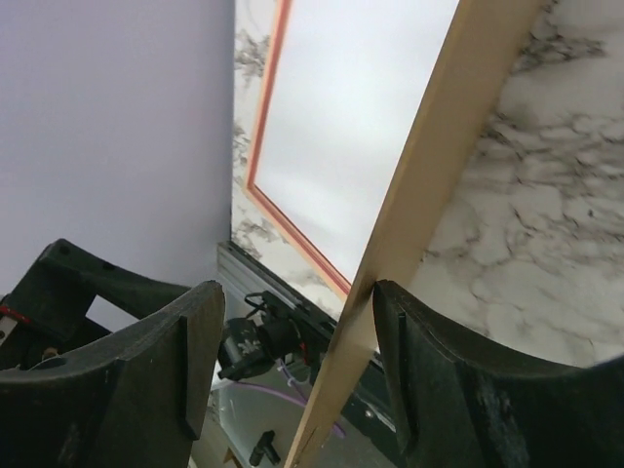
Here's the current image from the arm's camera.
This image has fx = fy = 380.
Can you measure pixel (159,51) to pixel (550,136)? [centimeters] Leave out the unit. 60.1
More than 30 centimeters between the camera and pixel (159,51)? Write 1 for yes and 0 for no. 1
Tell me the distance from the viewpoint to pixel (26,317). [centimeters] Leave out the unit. 25.9
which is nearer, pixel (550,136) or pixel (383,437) pixel (550,136)
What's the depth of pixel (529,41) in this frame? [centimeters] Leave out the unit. 31.2
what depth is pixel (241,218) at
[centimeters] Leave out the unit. 75.1
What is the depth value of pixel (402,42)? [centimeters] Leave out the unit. 40.3
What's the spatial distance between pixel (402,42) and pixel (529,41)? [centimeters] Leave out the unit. 13.2
